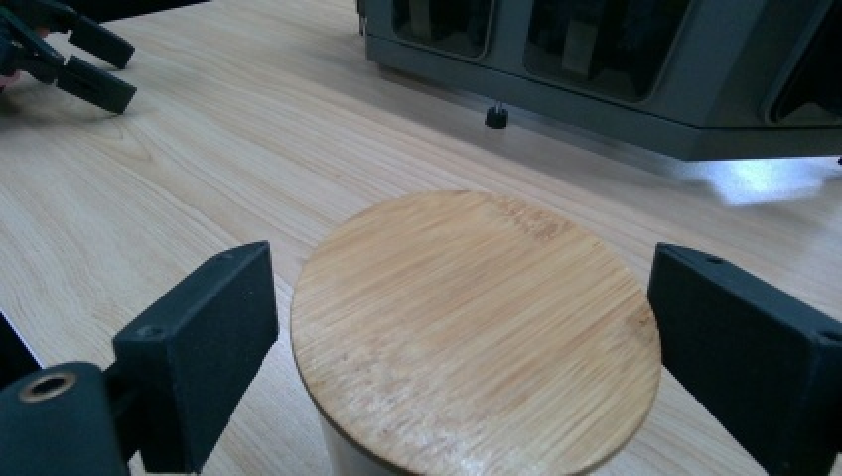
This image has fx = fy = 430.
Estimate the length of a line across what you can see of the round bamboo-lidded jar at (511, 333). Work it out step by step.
Actual size ≈ 6.0 cm
Endpoints: (292, 333), (658, 333)
Size in pixels = 658 - 292 = 366 px
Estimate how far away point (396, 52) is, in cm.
33.7
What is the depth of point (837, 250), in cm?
22.9
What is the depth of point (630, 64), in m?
0.24
